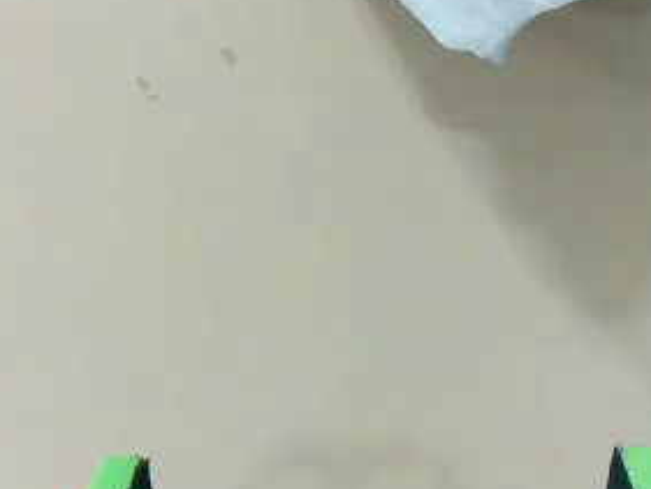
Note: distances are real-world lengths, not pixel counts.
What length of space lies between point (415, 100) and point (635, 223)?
142mm

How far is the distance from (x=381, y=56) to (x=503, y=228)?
123 mm

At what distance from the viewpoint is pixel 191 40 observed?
50.7cm

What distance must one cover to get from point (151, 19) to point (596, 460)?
0.38 meters

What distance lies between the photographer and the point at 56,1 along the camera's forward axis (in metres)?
0.53

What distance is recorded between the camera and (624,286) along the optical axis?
434 millimetres

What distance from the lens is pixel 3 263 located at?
512 millimetres

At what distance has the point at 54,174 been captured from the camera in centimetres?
51.3

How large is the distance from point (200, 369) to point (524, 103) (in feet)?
0.78

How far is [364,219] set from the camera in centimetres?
46.8

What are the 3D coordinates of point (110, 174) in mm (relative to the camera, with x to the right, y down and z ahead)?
(-133, -43, 505)

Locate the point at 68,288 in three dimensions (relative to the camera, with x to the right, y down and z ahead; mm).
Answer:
(-158, 28, 499)

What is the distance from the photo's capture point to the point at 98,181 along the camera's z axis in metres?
0.51

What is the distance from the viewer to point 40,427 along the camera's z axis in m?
0.49

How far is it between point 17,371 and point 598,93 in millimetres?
388

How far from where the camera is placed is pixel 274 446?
18.08 inches

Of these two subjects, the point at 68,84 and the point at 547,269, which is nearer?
the point at 547,269

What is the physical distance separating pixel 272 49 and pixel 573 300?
22.9cm

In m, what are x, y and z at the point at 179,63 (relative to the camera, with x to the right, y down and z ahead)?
(-0.090, -0.112, 0.507)

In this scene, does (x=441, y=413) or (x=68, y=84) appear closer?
(x=441, y=413)
